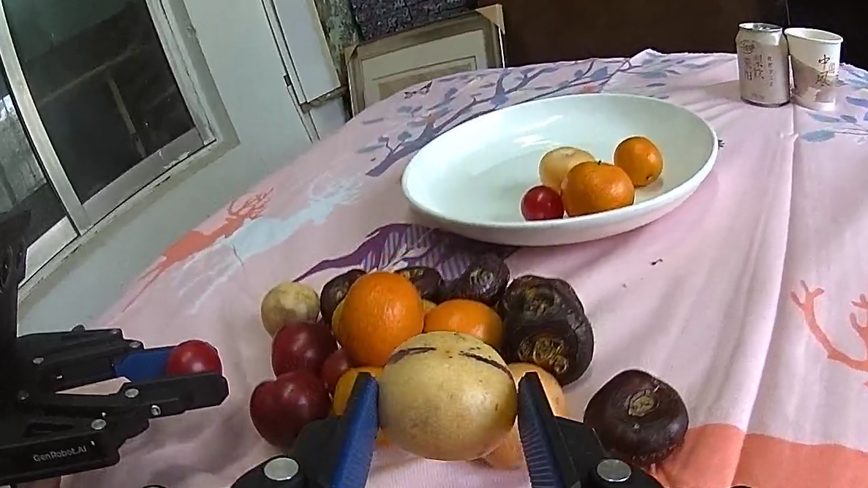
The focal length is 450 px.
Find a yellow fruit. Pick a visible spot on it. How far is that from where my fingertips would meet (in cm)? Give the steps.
Where the fingertips would meet: pixel (453, 395), depth ≈ 12.9 cm
Yellow fruit: pixel (447, 406), depth ≈ 11.3 cm
Forward = object depth − fingertip depth = 11.3 − 12.9 = -1.6 cm
Right of the fingertips ≈ -0.2 cm
Down from the fingertips ≈ -0.2 cm
Straight-line distance = √(forward² + right² + down²) = √((-1.6)² + (-0.2)² + (-0.2)²) = 1.6 cm
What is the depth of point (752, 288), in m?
0.201
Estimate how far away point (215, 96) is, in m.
1.281
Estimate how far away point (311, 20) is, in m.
1.466
